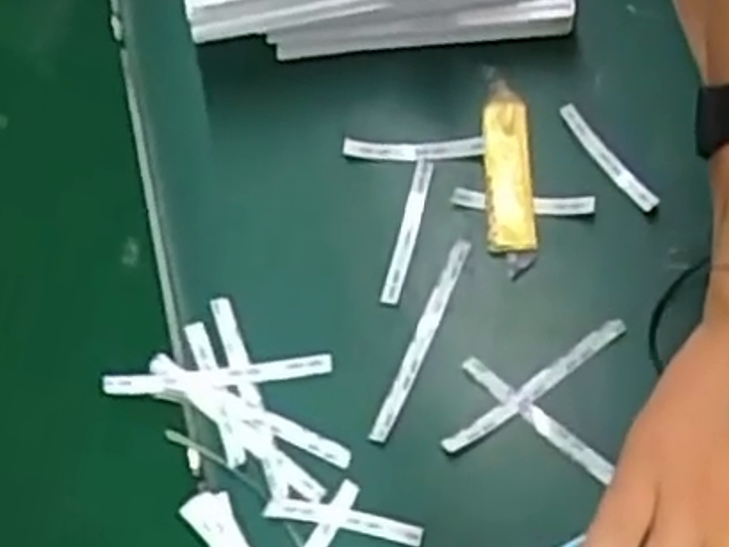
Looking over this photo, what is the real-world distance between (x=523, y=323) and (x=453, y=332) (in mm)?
41

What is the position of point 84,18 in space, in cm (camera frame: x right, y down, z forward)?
(-23.0, -21.3, 93.4)

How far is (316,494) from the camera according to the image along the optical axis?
62.2cm

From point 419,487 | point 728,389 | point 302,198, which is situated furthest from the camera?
point 302,198

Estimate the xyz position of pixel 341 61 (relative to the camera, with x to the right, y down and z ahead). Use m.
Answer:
(-0.014, -0.136, 0.702)

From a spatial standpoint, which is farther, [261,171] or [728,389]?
[261,171]

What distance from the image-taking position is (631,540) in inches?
14.16

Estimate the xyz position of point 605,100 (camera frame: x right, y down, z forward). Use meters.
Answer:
(0.150, -0.107, 0.663)

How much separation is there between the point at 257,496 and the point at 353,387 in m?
0.078

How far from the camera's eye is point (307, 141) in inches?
27.47

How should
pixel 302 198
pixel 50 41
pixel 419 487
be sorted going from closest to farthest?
1. pixel 419 487
2. pixel 302 198
3. pixel 50 41

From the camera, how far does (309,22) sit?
0.644m

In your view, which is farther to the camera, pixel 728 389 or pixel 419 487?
pixel 419 487

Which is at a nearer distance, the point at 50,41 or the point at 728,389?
the point at 728,389

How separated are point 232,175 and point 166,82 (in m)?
0.070

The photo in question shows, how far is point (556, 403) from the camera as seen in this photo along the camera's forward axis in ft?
2.035

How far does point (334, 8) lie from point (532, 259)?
0.187 m

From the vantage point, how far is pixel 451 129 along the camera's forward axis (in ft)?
2.271

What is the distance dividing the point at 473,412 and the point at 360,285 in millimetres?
102

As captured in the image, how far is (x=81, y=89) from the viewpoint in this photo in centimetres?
97.2

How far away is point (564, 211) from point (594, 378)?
102 millimetres

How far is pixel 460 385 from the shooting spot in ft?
2.073

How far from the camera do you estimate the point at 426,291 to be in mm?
652
